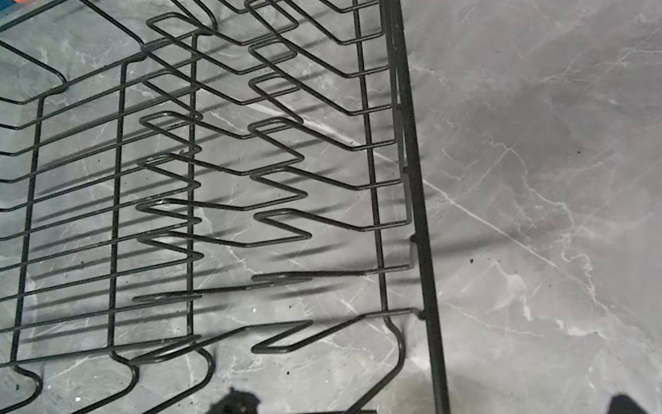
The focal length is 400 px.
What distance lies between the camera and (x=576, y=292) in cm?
21.0

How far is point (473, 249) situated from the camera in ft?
0.799

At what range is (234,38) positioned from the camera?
1.234ft

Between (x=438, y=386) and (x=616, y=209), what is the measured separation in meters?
0.155

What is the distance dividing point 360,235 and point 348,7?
170 millimetres

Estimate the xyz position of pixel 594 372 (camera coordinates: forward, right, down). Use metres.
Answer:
(0.201, 0.144, 0.086)

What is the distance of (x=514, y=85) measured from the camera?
24.4cm

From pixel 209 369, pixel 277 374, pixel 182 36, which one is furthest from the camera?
pixel 182 36

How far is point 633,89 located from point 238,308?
0.305 meters

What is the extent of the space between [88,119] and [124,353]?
0.217 m

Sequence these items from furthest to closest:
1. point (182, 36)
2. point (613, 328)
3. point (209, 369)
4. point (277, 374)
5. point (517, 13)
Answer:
point (182, 36) → point (209, 369) → point (277, 374) → point (517, 13) → point (613, 328)

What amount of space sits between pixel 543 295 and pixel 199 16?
372 mm

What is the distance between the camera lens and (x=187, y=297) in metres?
0.354

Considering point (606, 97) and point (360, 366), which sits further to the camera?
point (360, 366)

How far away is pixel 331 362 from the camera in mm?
283

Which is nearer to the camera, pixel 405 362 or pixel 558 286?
pixel 558 286

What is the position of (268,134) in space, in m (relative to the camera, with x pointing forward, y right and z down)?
(0.338, -0.046, -0.055)

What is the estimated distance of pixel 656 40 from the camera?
20.4cm

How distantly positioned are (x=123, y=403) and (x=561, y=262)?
347 millimetres

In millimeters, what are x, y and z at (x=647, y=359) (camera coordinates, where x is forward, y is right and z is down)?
(188, 168, 77)

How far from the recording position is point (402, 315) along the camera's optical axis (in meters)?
0.262

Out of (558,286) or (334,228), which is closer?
(558,286)

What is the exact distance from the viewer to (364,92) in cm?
29.8
